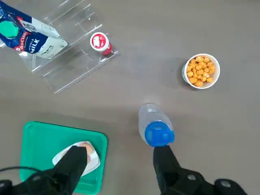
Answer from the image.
the spot at pixel (237, 149) camera distance	61.2 centimetres
the milk carton located at (28, 36) vs the spot at pixel (238, 37) farther	the spot at pixel (238, 37)
the spot at pixel (103, 47) camera depth	47.9 centimetres
distance between the milk carton located at (28, 36) and the spot at pixel (237, 149)	77.6 centimetres
range the spot at pixel (13, 17) to the spot at pixel (238, 37)	68.1 centimetres
camera-to-spot at pixel (13, 17) distance	32.7 centimetres
measured distance the spot at pixel (66, 12) to the spot at pixel (203, 31)	51.0 centimetres
